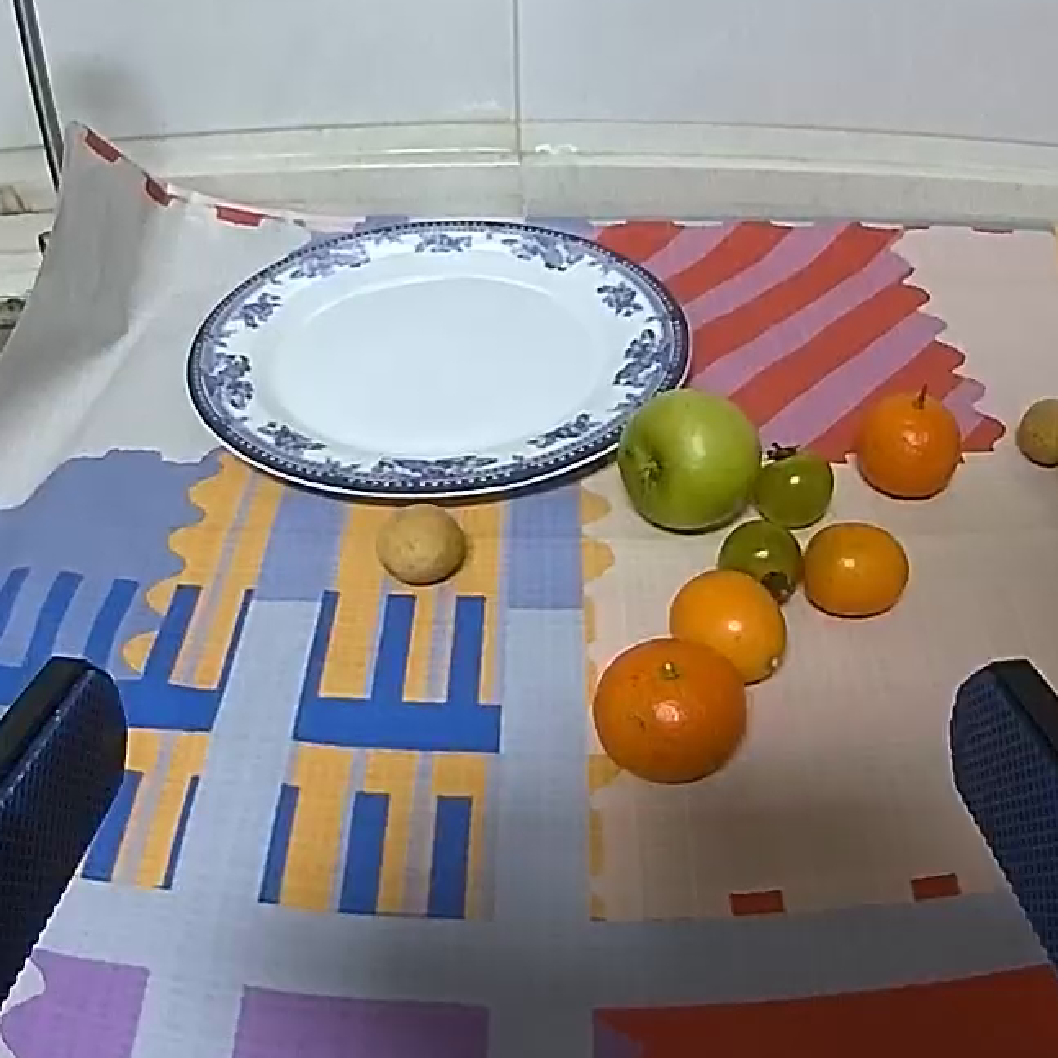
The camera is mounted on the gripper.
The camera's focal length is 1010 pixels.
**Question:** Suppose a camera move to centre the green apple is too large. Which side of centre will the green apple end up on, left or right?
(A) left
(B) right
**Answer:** A

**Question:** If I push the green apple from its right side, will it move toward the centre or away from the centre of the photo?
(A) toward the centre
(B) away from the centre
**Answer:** A

